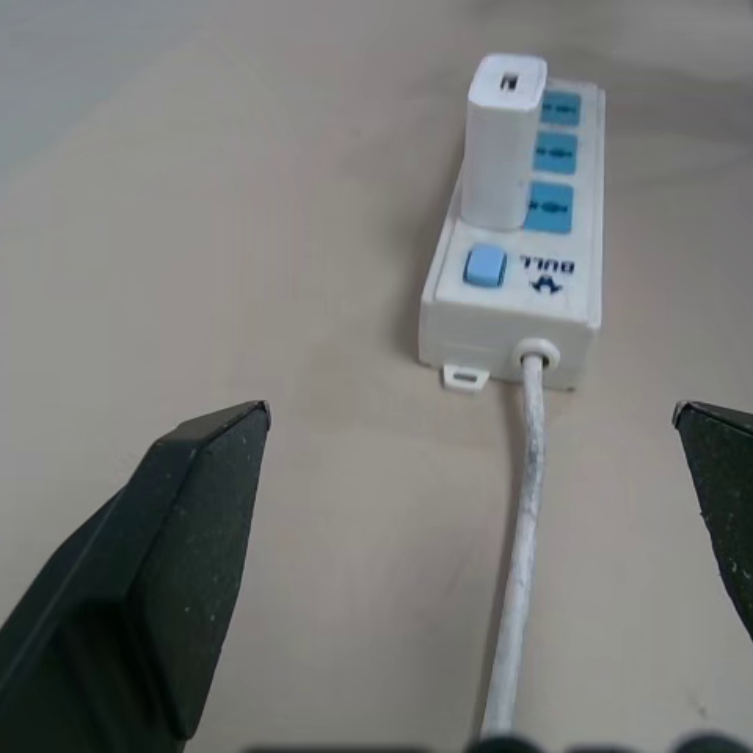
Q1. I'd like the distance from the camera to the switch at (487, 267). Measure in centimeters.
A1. It's 19.5 centimeters away.

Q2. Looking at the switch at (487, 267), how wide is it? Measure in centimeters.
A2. The switch at (487, 267): about 1.2 centimeters.

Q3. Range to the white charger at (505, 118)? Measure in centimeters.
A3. It's about 17.9 centimeters away.

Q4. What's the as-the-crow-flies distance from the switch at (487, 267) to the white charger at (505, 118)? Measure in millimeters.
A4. Close to 44 millimeters.

